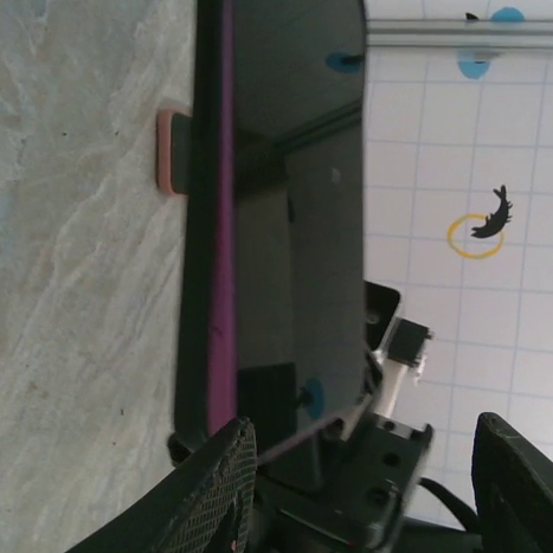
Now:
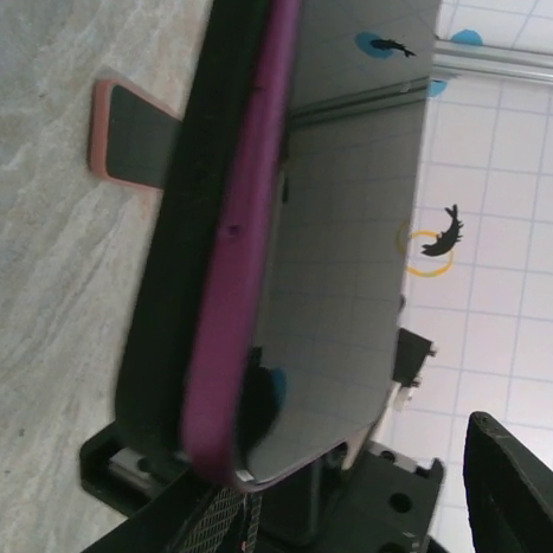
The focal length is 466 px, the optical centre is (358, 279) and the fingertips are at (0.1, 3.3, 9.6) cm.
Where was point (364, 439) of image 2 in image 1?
[360, 416]
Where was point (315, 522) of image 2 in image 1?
[319, 477]
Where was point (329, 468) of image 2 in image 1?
[326, 441]
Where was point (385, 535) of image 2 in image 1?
[373, 483]
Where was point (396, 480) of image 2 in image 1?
[390, 443]
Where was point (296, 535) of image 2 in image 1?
[307, 486]
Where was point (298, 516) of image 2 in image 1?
[305, 472]
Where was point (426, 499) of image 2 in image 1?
[411, 455]
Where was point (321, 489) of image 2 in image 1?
[322, 453]
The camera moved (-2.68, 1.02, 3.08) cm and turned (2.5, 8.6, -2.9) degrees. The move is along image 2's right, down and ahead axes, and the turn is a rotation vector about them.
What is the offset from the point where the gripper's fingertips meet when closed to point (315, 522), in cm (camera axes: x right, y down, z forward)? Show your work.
In image 1: (319, 477)
Lens distortion: small
Without the rotation = (319, 477) rotated by (-2.5, -8.6, 2.9) degrees = (234, 503)
Shift in x = 234 - 315 = -81 px
Pixels from centre = 234 - 358 = -124 px
Depth = (focal length · move right - pixels from centre · move ahead) / shift = (466 · (-2.68) - (-124) · 3.08) / (-81) = (-1248.88 - (-381.92)) / (-81) = -866.96 / (-81) = 10.7 cm
Right of the camera = (x - centre x) · depth / focal length = (315 - 358) · 10.7 / 466 = -1.0 cm
Down from the camera = (y - centre y) · depth / focal length = (522 - 279) · 10.7 / 466 = 5.6 cm
Offset = (right, down, depth) - fingertips = (-1.0, 5.6, 10.7) - (0.1, 3.3, 9.6) = (-1.1, 2.3, 1.1) cm
Between the fingers? no
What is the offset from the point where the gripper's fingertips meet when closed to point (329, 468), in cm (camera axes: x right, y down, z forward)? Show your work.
In image 1: (326, 441)
Lens distortion: small
Without the rotation = (326, 441) rotated by (-2.5, -8.6, 2.9) degrees = (244, 465)
Shift in x = 244 - 329 = -85 px
Pixels from centre = 244 - 358 = -114 px
Depth = (focal length · move right - pixels from centre · move ahead) / shift = (466 · (-2.68) - (-114) · 3.08) / (-85) = (-1248.88 - (-351.12)) / (-85) = -897.76 / (-85) = 10.6 cm
Right of the camera = (x - centre x) · depth / focal length = (329 - 358) · 10.6 / 466 = -0.7 cm
Down from the camera = (y - centre y) · depth / focal length = (468 - 279) · 10.6 / 466 = 4.3 cm
Offset = (right, down, depth) - fingertips = (-0.7, 4.3, 10.6) - (0.1, 3.3, 9.6) = (-0.8, 1.0, 1.0) cm
Between the fingers? maybe
